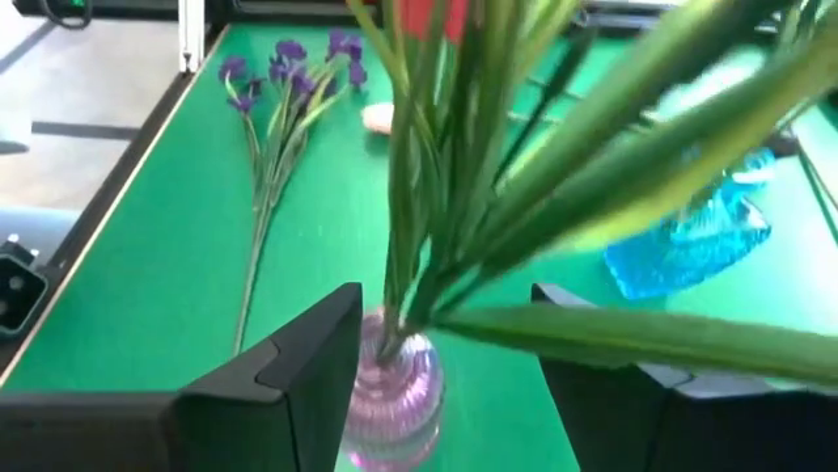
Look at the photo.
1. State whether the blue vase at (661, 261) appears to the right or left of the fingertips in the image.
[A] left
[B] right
[B]
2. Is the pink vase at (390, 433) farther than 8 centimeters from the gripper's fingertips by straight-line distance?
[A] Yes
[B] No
[A]
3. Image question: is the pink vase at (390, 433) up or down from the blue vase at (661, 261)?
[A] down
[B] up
[A]
